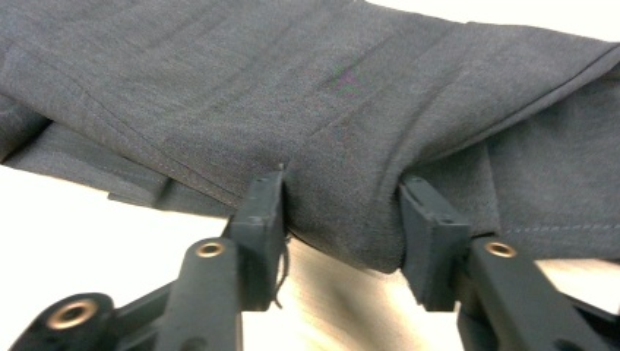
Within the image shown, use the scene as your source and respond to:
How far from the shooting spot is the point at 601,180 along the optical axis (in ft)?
0.406

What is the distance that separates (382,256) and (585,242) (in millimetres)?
75

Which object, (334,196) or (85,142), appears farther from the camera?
(85,142)

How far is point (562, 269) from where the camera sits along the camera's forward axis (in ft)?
0.347

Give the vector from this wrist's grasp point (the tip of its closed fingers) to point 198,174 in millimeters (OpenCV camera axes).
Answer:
(-51, -7, 7)

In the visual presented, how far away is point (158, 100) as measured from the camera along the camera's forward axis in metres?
0.142

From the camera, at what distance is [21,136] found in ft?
0.531

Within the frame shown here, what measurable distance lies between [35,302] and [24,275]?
14 millimetres

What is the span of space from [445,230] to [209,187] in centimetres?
8.5

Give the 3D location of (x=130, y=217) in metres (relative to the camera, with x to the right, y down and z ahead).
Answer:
(-0.073, 0.017, 0.129)

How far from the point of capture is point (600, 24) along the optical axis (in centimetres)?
19.2

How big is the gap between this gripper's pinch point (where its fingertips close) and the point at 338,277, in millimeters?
34

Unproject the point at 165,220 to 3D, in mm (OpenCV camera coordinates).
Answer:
(-57, 18, 126)

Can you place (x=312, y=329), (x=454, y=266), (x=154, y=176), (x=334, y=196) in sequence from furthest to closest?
(x=154, y=176), (x=312, y=329), (x=334, y=196), (x=454, y=266)

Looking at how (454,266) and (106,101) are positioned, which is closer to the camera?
(454,266)

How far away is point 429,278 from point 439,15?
0.648ft

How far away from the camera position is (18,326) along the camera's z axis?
0.379 ft

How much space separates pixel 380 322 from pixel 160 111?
0.121 meters

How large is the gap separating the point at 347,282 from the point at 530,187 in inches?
3.12

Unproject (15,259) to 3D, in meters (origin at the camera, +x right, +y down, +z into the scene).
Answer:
(-0.124, 0.036, 0.134)

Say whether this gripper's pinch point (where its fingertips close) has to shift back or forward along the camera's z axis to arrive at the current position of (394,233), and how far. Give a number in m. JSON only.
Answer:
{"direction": "back", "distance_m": 0.027}

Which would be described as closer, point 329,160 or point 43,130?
point 329,160

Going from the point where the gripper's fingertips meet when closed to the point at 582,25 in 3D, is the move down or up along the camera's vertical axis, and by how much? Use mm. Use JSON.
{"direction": "up", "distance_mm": 98}

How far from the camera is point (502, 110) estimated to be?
0.358 ft

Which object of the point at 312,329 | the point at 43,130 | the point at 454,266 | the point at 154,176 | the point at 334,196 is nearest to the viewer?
the point at 454,266

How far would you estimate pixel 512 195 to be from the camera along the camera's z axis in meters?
0.119

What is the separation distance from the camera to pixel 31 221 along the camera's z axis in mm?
143
